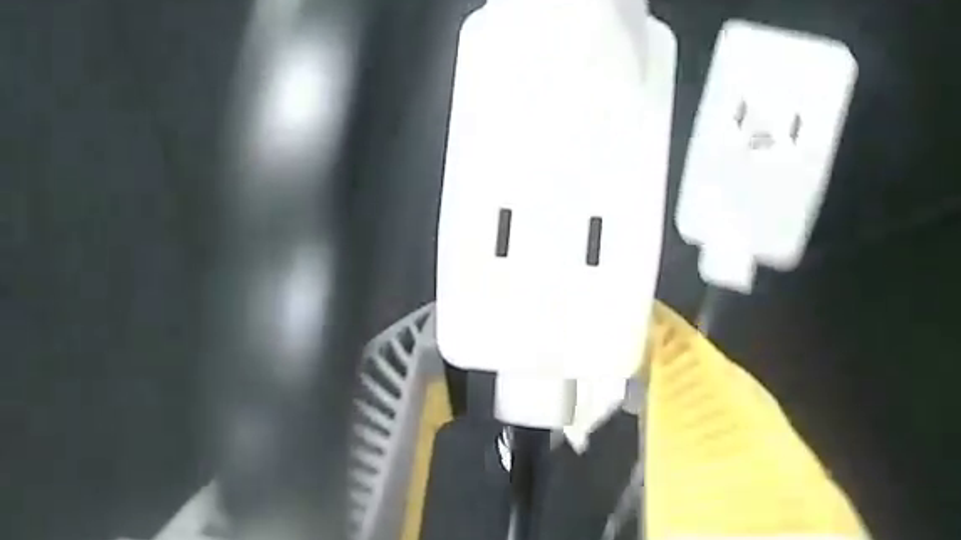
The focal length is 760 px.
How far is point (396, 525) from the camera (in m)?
0.088
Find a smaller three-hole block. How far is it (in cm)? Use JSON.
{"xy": [763, 153], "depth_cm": 16.7}
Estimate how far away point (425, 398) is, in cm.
10.5
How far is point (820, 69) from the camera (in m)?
0.165
